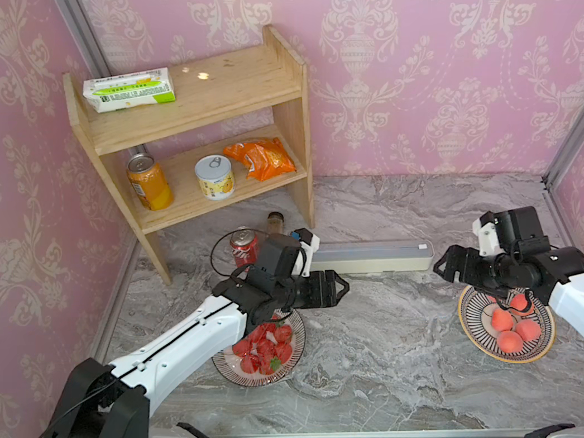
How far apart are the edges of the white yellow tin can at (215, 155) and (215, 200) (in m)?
0.10
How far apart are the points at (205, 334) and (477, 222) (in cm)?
53.2
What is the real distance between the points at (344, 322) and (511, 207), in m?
0.59
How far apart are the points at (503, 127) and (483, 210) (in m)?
0.23
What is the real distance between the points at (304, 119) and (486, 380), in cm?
65.7
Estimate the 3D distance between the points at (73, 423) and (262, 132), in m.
0.77
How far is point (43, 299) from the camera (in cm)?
80.8
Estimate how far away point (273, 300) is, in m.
0.64
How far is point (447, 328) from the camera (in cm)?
93.4
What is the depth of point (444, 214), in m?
1.15
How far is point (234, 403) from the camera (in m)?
0.84
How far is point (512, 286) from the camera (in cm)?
67.3
